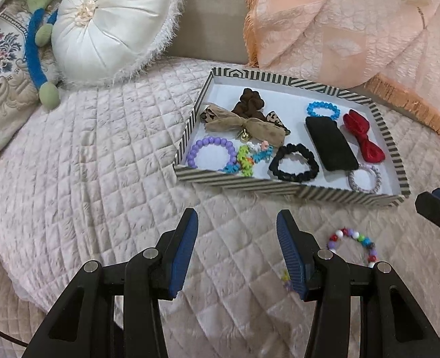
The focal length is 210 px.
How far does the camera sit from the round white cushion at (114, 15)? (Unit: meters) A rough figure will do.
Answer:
0.28 m
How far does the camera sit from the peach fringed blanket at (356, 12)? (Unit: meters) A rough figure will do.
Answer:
0.25 m
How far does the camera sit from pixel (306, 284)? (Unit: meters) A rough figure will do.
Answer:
0.07 m
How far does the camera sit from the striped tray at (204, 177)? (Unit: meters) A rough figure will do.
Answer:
0.24 m
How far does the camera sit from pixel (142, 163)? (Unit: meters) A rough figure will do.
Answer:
0.28 m
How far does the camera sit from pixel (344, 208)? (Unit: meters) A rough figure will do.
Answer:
0.24 m
